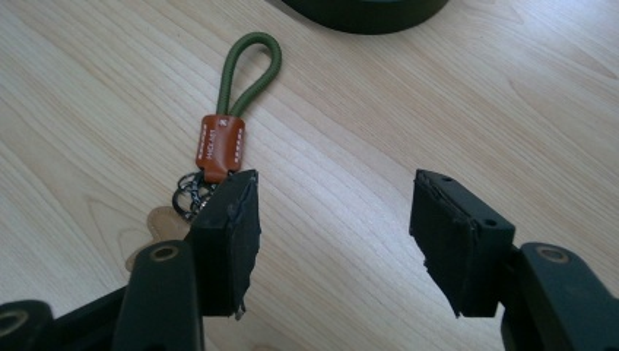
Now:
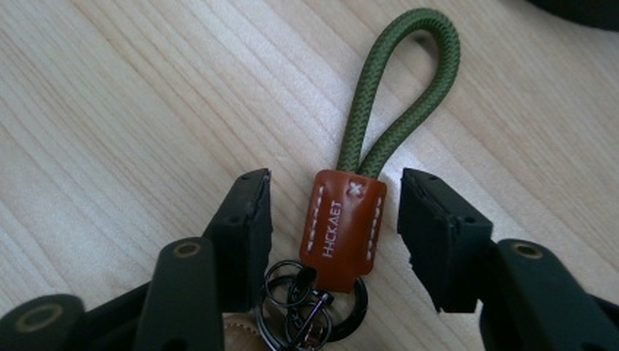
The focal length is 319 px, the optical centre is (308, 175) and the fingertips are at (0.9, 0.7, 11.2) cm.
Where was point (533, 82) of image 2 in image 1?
[329, 64]
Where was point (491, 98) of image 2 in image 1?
[306, 74]
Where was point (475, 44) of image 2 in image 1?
[294, 48]
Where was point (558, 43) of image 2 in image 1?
[341, 44]
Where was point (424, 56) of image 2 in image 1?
[265, 57]
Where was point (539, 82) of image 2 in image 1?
[332, 63]
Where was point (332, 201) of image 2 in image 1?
[210, 129]
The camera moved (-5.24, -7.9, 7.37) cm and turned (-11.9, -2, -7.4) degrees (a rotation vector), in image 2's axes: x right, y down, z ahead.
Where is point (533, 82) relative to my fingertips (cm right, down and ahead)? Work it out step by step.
In image 1: (329, 64)
Lens distortion: small
With the camera's turn undone = (329, 64) rotated by (11.9, 2, 7.4) degrees = (363, -13)
Disparity in x = 363 - 533 = -170 px
Pixels from centre = 363 - 308 = 55 px
Depth = (focal length * move right - pixels from centre * move ahead) / disparity = (319 * (-5.24) - 55 * 7.37) / (-170) = (-1671.56 - 405.35) / (-170) = -2076.91 / (-170) = 12.2 cm
Right of the camera = (x - centre x) * depth / focal length = (533 - 308) * 12.2 / 319 = 8.6 cm
Down from the camera = (y - centre y) * depth / focal length = (82 - 175) * 12.2 / 319 = -3.6 cm
Offset = (right, down, depth) - fingertips = (8.6, -3.6, 12.2) - (0.9, 0.7, 11.2) = (7.7, -4.3, 1.0) cm
Between the fingers? no
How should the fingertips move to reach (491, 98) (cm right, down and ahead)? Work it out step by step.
In image 1: (306, 74)
Lens distortion: small
With the camera's turn undone = (306, 74) rotated by (11.9, 2, 7.4) degrees = (336, -4)
Disparity in x = 336 - 491 = -155 px
Pixels from centre = 336 - 308 = 28 px
Depth = (focal length * move right - pixels from centre * move ahead) / disparity = (319 * (-5.24) - 28 * 7.37) / (-155) = (-1671.56 - 206.36) / (-155) = -1877.92 / (-155) = 12.1 cm
Right of the camera = (x - centre x) * depth / focal length = (491 - 308) * 12.1 / 319 = 6.9 cm
Down from the camera = (y - centre y) * depth / focal length = (98 - 175) * 12.1 / 319 = -2.9 cm
Offset = (right, down, depth) - fingertips = (6.9, -2.9, 12.1) - (0.9, 0.7, 11.2) = (6.0, -3.6, 0.9) cm
Between the fingers? no
